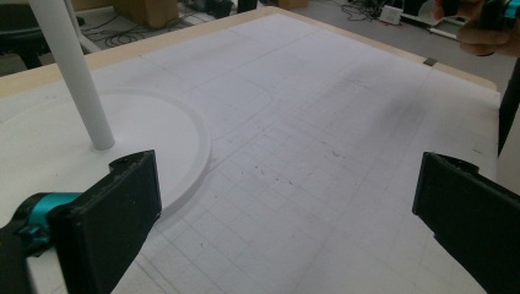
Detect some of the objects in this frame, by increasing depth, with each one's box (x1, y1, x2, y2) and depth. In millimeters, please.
- black office chair: [412, 153, 520, 294], 80 mm
- white round stand: [0, 89, 211, 227], 249 mm

